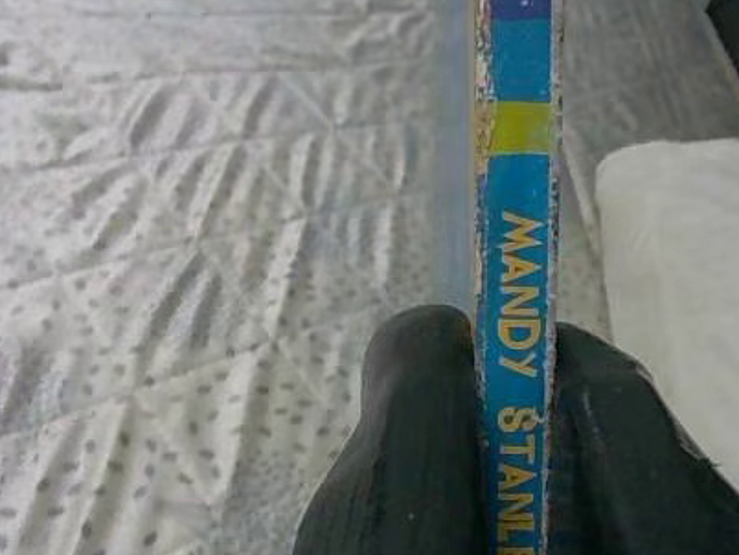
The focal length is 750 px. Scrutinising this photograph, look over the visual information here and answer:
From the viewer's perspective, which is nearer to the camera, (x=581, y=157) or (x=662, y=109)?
(x=581, y=157)

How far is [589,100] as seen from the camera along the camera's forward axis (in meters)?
0.914

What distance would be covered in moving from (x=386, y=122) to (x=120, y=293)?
33.9 centimetres

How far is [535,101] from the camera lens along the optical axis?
7.6 cm

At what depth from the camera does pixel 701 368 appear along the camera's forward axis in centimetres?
48.4

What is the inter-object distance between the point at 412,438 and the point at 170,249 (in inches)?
19.69

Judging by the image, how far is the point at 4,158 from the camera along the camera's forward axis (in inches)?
22.24

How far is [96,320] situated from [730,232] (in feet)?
1.515

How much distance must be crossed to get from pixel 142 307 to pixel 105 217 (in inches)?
3.39

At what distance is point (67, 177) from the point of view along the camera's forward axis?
568 mm

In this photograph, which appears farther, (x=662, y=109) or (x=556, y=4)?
(x=662, y=109)

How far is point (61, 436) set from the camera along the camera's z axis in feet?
1.404

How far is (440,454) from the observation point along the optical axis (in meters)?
0.066

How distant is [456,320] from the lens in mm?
92

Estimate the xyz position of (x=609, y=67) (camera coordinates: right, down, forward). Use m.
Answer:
(0.327, -0.285, 0.994)

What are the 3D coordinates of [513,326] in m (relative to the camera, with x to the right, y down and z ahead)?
(0.015, 0.005, 0.075)

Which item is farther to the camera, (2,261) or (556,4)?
(2,261)

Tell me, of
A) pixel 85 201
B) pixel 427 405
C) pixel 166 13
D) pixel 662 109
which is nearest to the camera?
pixel 427 405

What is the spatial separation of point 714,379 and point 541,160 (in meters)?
0.456

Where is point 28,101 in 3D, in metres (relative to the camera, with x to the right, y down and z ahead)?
(-0.260, -0.135, 0.615)

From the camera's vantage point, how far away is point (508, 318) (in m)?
0.075

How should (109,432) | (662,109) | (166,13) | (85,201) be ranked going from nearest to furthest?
(109,432) < (85,201) < (166,13) < (662,109)

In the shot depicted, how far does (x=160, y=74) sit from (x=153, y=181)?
0.146 m
